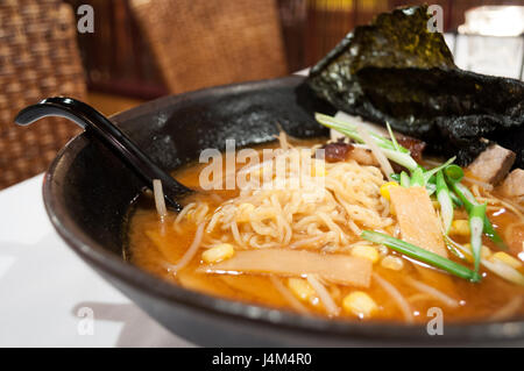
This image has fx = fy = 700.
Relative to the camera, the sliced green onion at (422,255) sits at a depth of 30.7 cm.
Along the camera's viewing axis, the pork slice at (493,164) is 37.1 cm out.
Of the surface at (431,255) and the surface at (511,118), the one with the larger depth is the surface at (511,118).
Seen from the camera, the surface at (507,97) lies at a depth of 38.0 cm.
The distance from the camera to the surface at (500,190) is 37.4 cm.
